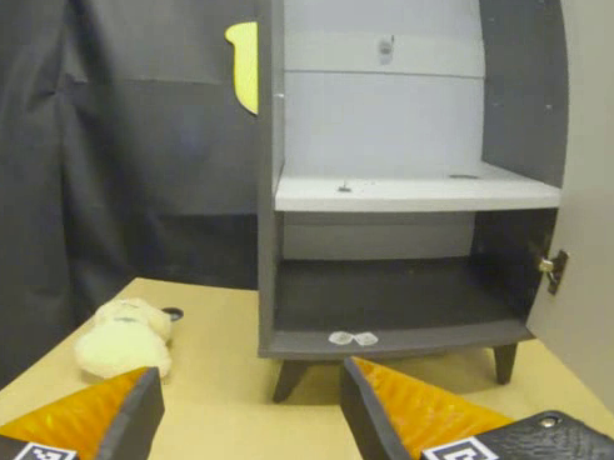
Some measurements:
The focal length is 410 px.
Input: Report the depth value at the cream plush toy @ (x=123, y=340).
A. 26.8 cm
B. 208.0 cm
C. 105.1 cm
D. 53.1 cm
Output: D.
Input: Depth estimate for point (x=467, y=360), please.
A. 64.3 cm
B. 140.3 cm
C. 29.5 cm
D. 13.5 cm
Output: A.
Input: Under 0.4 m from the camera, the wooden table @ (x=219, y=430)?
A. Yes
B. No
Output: B.
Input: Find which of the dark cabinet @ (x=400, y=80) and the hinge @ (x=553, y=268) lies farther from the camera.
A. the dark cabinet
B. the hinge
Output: A.
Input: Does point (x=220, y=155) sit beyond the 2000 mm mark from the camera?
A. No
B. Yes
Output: A.
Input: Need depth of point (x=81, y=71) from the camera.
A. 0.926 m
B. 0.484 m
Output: A.
